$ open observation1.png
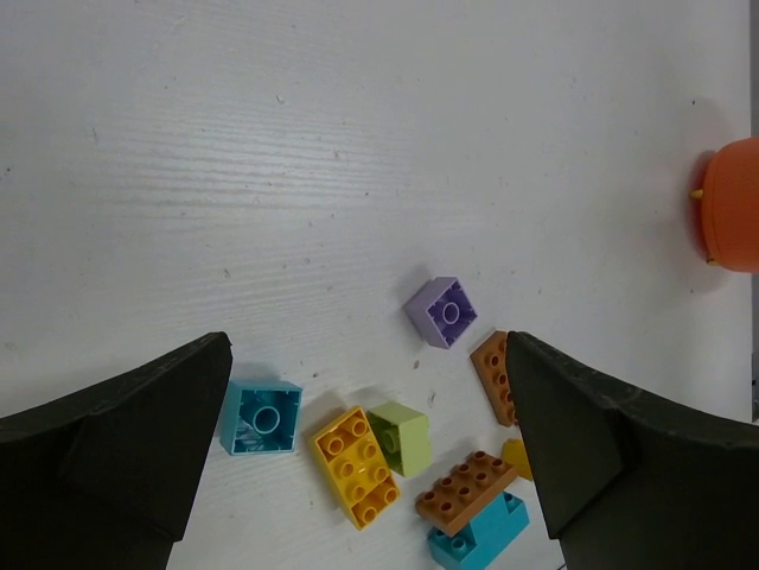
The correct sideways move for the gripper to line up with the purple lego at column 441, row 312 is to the right.
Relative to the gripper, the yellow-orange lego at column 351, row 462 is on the left.
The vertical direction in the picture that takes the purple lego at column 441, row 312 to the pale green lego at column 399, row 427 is down.
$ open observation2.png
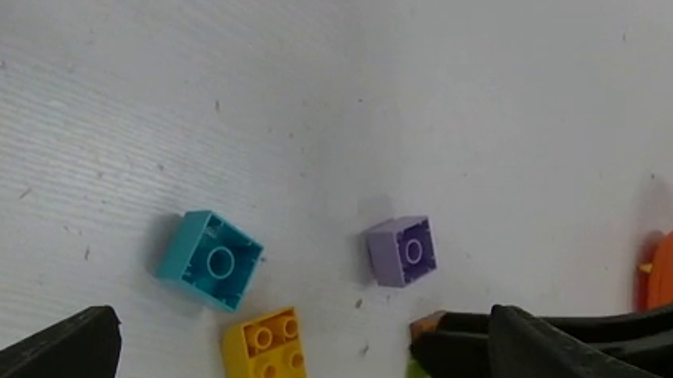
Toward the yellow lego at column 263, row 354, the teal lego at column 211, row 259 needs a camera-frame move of 2 cm to the right, 4 cm down and 1 cm forward.
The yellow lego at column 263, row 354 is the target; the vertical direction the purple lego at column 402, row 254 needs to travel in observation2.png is down.
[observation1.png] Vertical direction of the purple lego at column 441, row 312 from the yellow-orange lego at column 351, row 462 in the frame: up
